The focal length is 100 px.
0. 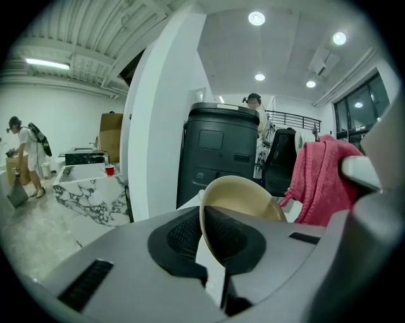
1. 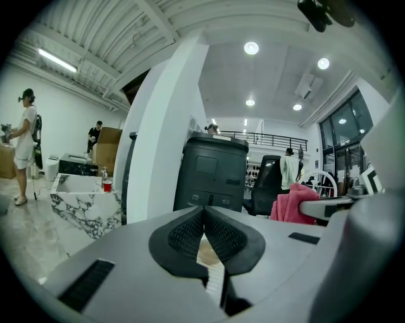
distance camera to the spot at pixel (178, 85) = 0.512 m
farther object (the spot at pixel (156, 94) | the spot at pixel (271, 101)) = The spot at pixel (271, 101)
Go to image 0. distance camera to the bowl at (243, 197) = 0.134 m
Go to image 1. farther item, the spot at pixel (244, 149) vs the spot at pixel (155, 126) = The spot at pixel (244, 149)
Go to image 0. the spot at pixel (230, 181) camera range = 0.130 m
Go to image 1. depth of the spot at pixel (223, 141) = 0.691 m
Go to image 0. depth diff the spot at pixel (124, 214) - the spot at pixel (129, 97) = -0.418 m
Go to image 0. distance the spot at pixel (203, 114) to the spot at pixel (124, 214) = 0.980 m
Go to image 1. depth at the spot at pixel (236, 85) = 3.791 m
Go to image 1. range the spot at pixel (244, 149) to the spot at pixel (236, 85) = 4.896 m
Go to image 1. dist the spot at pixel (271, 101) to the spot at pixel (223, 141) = 6.022 m
